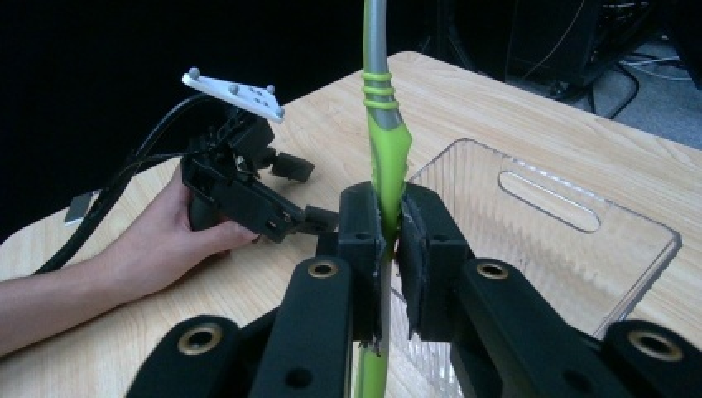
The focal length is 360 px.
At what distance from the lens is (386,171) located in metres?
0.094

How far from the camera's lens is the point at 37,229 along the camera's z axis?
0.406m

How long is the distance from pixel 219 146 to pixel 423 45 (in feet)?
4.688

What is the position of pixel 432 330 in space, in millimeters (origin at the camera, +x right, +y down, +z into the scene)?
(18, 29, 80)

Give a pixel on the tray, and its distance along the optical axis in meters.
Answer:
[581, 249], 0.181 meters

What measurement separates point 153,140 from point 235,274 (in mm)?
127

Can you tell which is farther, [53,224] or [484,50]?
[484,50]

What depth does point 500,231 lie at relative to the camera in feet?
0.728

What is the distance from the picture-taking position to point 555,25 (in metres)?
1.366

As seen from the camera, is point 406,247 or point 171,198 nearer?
point 406,247

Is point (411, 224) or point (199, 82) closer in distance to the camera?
point (411, 224)

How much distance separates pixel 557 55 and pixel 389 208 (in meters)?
1.670

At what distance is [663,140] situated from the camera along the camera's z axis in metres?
0.347

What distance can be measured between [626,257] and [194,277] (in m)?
0.306

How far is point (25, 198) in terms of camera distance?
0.753 metres

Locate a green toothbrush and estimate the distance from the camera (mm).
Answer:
(384, 158), 93 mm

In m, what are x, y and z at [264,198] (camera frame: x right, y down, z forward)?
(-0.063, 0.000, 0.265)

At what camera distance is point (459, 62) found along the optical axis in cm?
147.3

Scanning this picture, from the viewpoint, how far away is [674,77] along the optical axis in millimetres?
1517
